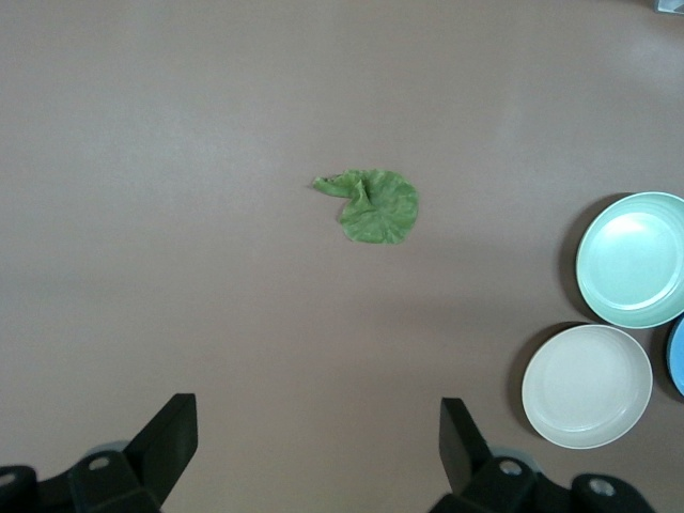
Test: the plate near (588, 382) width greater than 0.1 meters?
Answer:
yes
How much distance separates the camera from the plate near (588, 382)? Use metres. Just the number.
Answer:
0.629
